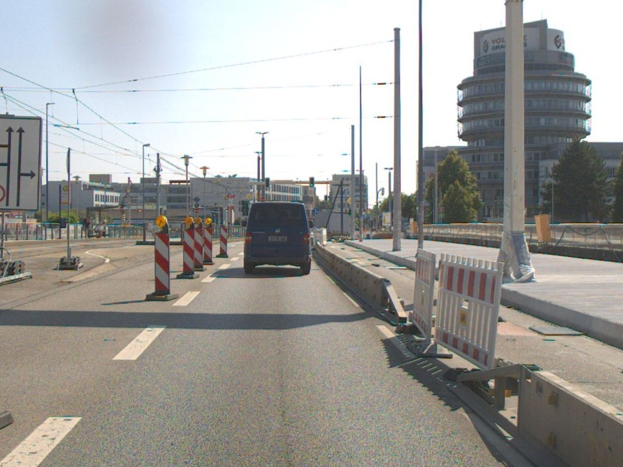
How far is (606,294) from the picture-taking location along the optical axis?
16189 millimetres

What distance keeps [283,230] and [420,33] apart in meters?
13.6

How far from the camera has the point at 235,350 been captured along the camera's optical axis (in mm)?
10367

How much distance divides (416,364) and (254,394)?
2423 millimetres

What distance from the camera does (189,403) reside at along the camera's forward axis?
7.37 meters

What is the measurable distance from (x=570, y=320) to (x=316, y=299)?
4.81 m

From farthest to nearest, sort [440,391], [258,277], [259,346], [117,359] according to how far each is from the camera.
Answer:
[258,277] → [259,346] → [117,359] → [440,391]

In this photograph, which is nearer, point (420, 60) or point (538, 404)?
point (538, 404)

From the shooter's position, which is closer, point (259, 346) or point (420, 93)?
point (259, 346)

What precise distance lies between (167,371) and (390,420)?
9.38ft

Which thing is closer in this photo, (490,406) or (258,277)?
(490,406)

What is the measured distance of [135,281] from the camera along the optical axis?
20861 mm

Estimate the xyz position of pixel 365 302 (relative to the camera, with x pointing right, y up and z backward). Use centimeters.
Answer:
(98, -118, -1645)

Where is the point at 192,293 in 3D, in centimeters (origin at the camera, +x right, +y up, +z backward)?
(-233, -112, -1778)

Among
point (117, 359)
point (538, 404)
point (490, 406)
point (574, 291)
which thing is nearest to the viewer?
point (538, 404)

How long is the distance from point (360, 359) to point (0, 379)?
3.70 meters

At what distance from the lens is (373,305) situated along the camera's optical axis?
52.2 ft

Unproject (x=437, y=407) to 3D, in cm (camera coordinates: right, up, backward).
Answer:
(102, -134, -745)

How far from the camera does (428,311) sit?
36.1ft

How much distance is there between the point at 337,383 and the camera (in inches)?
330

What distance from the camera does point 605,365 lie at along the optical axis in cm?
973

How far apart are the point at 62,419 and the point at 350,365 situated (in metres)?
3.50

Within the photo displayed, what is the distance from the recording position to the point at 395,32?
136 feet
